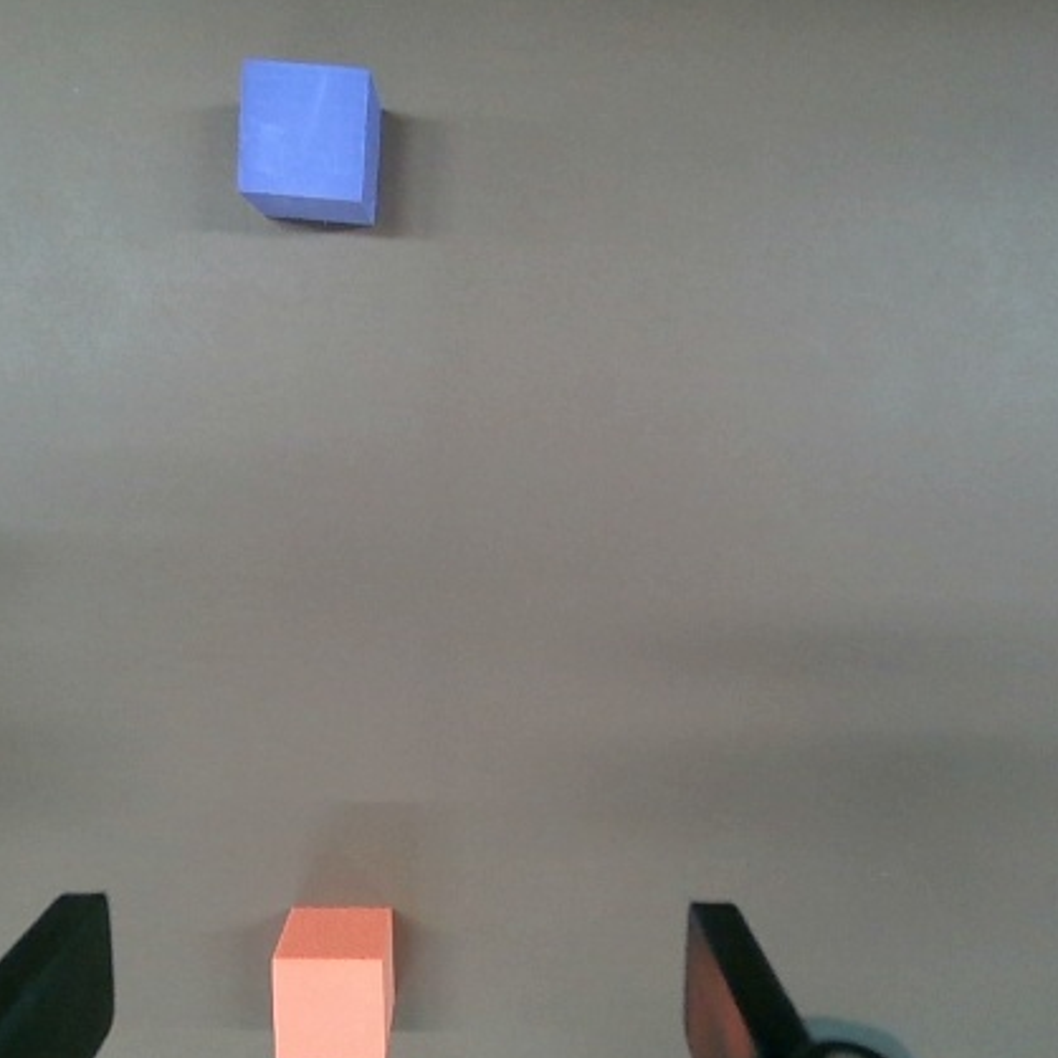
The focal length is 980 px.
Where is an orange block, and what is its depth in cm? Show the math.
Position in the image: (337, 985)
Edge pixels: (272, 985), (393, 985)
Size in pixels = 393 - 272 = 121 px
True size ≈ 6.6 cm
Distance = focal length × true size / size in pixels = 980 × 6.6 / 121 = 53.5 cm
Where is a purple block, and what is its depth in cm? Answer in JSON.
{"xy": [312, 143], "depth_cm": 46.2}
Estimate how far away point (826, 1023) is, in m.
0.594
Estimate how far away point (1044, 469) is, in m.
0.546
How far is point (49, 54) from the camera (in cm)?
50.8
